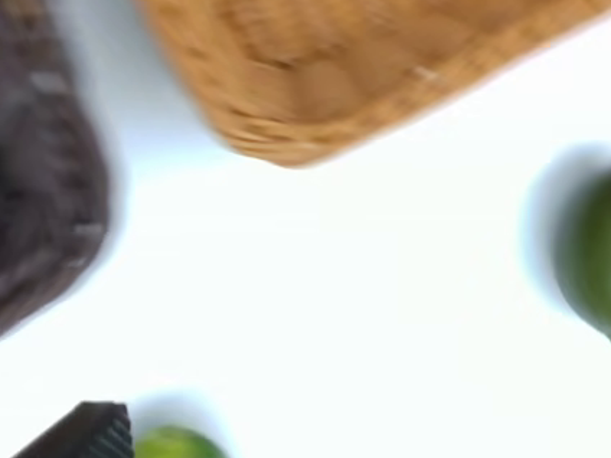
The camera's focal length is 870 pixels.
<question>Estimate how far the point at (203, 141) lies from the point at (170, 298) in the physical scene. Give it in inches. Answer in JSON.</question>
<answer>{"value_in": 2.5}</answer>
<question>Is the point at (600, 2) nearer than 20 in to the camera or not? Answer in JSON.</question>
<answer>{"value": true}</answer>
<question>Depth of the point at (127, 401) from the viewer, in inches? Answer in JSON.</question>
<answer>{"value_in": 13.6}</answer>
